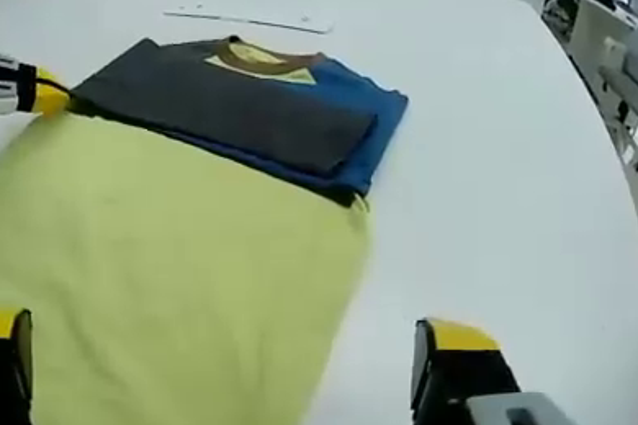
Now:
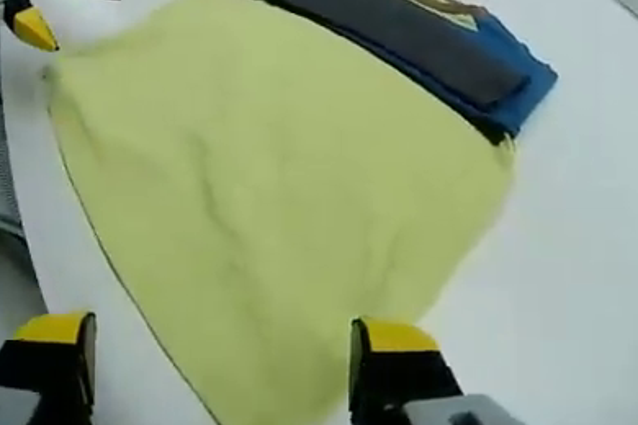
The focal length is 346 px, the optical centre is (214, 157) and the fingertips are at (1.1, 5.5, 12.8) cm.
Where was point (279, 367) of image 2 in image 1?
out of view
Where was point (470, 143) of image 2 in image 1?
[319, 215]
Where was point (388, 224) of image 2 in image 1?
[251, 328]
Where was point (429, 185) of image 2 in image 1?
[283, 278]
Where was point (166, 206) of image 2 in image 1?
[51, 362]
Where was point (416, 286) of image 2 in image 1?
[293, 379]
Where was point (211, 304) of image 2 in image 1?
out of view
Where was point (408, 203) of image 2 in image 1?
[265, 304]
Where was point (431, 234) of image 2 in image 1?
[295, 326]
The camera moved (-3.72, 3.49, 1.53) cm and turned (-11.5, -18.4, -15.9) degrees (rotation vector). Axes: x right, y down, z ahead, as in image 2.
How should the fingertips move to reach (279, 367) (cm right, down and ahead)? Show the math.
Same point in image 1: out of view, so can't triangulate
Depth by eye ≈ 13.1 cm
Right of the camera ≈ 2.8 cm
Down from the camera ≈ 9.3 cm
From the fingertips = (right, down, depth) − fingertips = (2.8, 9.3, 13.1) − (1.1, 5.5, 12.8) = (1.7, 3.8, 0.3) cm
Between the fingers? no
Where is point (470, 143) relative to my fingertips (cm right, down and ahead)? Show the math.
Same point in image 1: (319, 215)
Lens distortion: too large to triangulate
Depth by eye ≈ 18.3 cm
Right of the camera ≈ 16.9 cm
Down from the camera ≈ -1.0 cm
From the fingertips = (right, down, depth) − fingertips = (16.9, -1.0, 18.3) − (1.1, 5.5, 12.8) = (15.8, -6.5, 5.5) cm
Between the fingers? no
